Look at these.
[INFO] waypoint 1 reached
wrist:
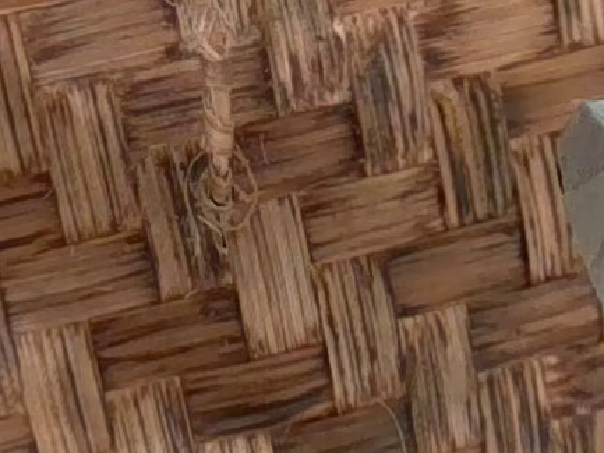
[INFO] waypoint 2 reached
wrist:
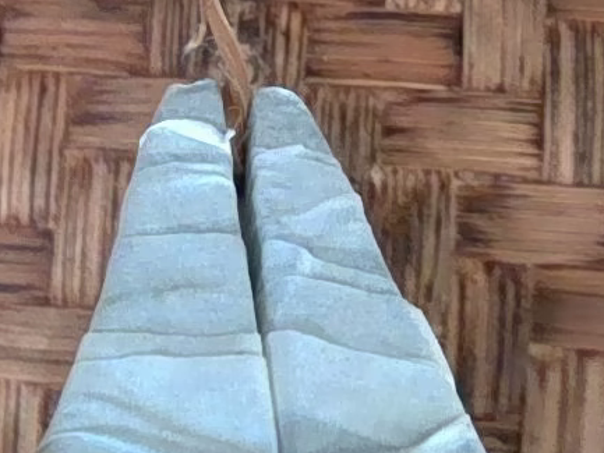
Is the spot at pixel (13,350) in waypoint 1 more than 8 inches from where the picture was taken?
no
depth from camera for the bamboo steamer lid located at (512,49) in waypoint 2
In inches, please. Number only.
7.0
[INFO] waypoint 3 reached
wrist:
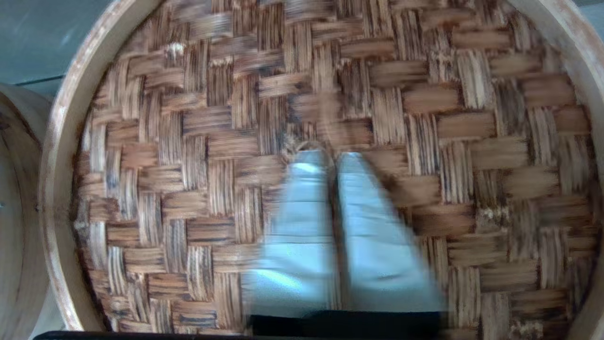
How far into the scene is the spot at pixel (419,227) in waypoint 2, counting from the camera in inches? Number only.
7.0
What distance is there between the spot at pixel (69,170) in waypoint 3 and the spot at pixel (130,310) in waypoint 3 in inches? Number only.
3.3
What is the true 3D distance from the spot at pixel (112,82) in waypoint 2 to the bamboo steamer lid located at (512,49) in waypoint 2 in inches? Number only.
3.0
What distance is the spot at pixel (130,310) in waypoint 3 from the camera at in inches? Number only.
6.2
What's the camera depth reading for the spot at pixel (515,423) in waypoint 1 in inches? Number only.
7.2
